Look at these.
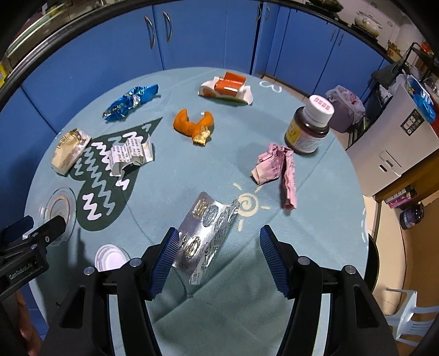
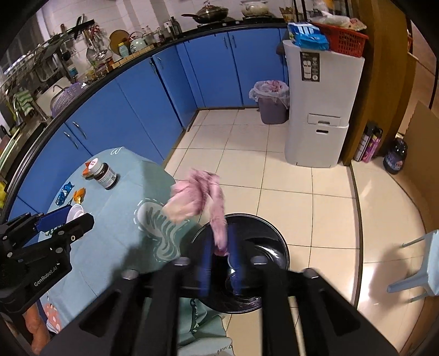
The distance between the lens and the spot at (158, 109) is 1.039 m.
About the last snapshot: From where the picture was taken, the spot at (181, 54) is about 1.072 m away.
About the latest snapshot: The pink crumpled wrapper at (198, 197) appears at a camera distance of 0.118 m.
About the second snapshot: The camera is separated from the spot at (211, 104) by 1.482 m.
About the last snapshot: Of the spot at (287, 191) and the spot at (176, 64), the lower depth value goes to the spot at (287, 191).
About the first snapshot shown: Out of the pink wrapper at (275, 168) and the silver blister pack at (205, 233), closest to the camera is the silver blister pack.
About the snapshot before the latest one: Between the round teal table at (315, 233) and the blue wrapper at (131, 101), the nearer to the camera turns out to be the round teal table.
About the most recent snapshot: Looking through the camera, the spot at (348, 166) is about 0.856 m away.
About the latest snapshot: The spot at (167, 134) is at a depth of 1.182 m.
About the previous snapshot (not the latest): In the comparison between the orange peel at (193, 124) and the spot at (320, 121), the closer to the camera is the spot at (320, 121).
